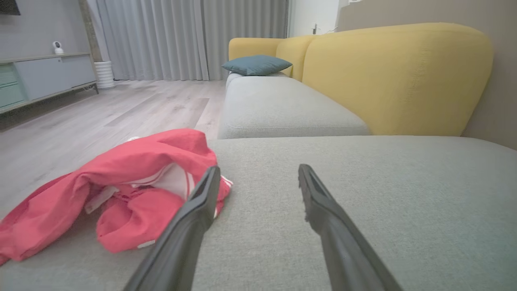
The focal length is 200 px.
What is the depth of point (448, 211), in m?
0.270
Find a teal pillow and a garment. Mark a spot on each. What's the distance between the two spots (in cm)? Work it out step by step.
Teal pillow: pixel (259, 65), depth ≈ 166.0 cm
Garment: pixel (139, 179), depth ≈ 22.3 cm
Offset in the image plane ≈ 78.9 cm
Depth offset = 166.0 - 22.3 = 143.7 cm
Distance = √(offset in the image plane² + depth offset²) = √(78.9² + 143.7²) = 163.9 cm
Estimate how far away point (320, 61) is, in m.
1.264
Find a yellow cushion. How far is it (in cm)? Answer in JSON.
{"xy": [404, 73], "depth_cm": 61.9}
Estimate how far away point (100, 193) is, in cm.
24.6
